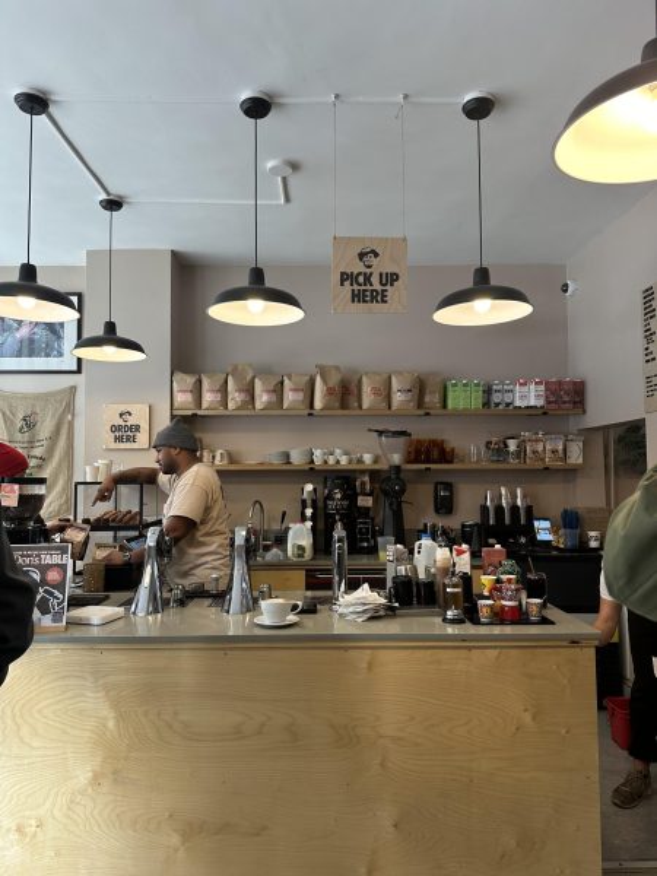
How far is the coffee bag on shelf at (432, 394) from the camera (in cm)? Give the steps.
Edge pixels: (432, 373), (432, 410)
Real size ≈ 30.0 cm
Size in pixels = 410 - 373 = 37 px
Focal length ≈ 620 px
Distance from the camera = focal length * real size / size in pixels = 620 * 30.0 / 37 = 502.7 cm
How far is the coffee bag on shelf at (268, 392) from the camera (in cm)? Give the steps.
Edge pixels: (267, 373), (267, 410)
Real size ≈ 29.2 cm
Size in pixels = 410 - 373 = 37 px
Distance from the camera = focal length * real size / size in pixels = 620 * 29.2 / 37 = 489.3 cm
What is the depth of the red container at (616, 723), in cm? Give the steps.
Edge pixels: (622, 696), (622, 751)
Real size ≈ 28.2 cm
Size in pixels = 751 - 696 = 55 px
Distance from the camera = focal length * real size / size in pixels = 620 * 28.2 / 55 = 317.9 cm
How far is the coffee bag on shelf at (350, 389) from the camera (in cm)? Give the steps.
Edge pixels: (350, 372), (350, 409)
Real size ≈ 30.4 cm
Size in pixels = 409 - 372 = 37 px
Distance from the camera = focal length * real size / size in pixels = 620 * 30.4 / 37 = 509.4 cm
